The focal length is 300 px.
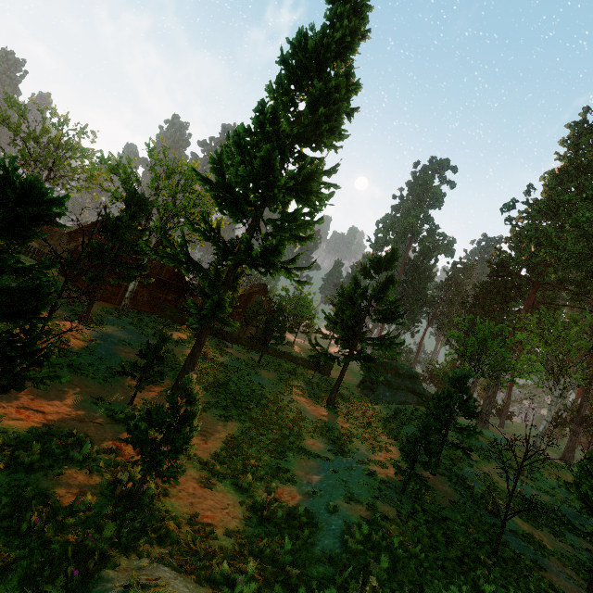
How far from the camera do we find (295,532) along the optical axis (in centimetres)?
930

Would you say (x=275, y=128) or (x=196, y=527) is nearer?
(x=196, y=527)

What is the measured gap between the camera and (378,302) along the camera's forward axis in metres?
24.7

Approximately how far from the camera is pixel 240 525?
9039mm

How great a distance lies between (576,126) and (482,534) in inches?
2013

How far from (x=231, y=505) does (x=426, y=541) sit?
694 cm

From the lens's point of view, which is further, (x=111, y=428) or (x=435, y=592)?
(x=111, y=428)

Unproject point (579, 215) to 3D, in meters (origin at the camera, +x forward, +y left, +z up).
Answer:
(33.34, -31.83, 9.12)

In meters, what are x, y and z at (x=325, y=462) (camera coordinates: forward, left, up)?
(15.58, -1.53, -8.74)

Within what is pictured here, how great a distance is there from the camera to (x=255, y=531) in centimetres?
880

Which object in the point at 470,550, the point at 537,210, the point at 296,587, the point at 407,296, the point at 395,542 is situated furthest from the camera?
the point at 407,296

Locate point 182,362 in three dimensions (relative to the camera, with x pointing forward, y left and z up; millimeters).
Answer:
(20172, 7785, -4507)

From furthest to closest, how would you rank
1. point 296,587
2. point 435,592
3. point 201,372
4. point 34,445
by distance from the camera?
point 201,372
point 435,592
point 34,445
point 296,587

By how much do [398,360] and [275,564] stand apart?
64352 millimetres

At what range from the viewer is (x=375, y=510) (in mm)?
11508

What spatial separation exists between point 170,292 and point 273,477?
22.9 metres

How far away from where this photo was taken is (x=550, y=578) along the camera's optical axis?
35.2 feet

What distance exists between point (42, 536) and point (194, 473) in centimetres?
541

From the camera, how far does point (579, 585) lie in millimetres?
11062

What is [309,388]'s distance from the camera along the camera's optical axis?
88.5ft

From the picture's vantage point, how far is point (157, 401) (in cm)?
1490

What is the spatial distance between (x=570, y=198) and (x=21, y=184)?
45550mm

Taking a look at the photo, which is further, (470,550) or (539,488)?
(539,488)
